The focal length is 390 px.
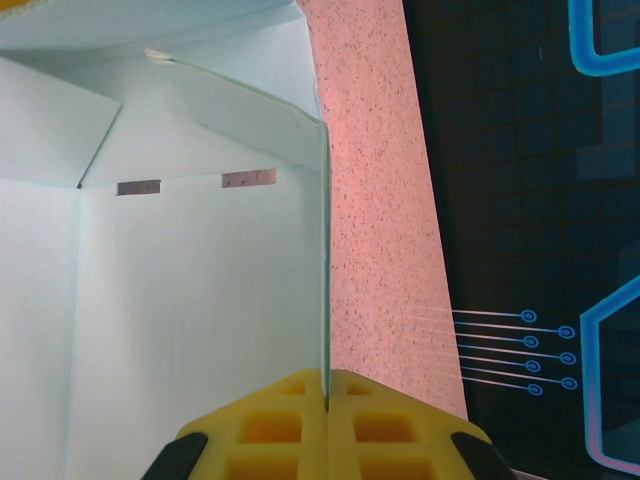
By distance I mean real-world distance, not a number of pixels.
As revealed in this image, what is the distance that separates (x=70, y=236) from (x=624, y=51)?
44.5cm

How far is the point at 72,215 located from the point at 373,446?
0.152 metres

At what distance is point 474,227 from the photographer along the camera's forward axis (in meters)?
0.473

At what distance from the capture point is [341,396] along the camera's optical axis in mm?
76

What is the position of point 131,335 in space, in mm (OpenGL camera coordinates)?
(-76, -37, -156)

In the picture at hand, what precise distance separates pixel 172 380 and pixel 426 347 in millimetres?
339

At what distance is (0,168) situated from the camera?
0.134 m

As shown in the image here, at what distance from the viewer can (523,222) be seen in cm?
44.0

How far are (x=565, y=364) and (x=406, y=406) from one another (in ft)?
1.663

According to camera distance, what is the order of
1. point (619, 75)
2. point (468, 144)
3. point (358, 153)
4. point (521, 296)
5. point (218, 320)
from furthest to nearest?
point (521, 296)
point (468, 144)
point (619, 75)
point (358, 153)
point (218, 320)

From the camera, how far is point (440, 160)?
1.525 feet

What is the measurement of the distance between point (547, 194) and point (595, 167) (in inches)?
1.94

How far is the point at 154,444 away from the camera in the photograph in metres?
0.154

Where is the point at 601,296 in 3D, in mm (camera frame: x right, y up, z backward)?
(307, -58, -425)

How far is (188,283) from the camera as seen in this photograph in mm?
150

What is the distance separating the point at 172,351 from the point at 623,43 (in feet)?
1.420

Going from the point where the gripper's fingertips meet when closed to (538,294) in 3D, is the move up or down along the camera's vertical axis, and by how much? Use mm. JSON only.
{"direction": "down", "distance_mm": 25}

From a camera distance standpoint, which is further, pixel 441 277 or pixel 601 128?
pixel 441 277

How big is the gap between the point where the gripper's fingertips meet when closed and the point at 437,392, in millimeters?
417

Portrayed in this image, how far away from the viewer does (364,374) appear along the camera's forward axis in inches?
12.84

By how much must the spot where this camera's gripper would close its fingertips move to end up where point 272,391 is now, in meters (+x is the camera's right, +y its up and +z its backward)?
(-0.011, 0.005, 0.014)

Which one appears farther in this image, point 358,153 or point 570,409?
point 570,409

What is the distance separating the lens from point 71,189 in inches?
6.23

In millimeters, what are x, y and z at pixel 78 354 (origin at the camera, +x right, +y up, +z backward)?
(-97, -44, -155)

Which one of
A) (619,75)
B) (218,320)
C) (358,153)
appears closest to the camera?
(218,320)

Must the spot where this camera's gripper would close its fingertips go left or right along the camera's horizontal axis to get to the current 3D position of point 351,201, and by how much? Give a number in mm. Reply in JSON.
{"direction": "right", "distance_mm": 23}
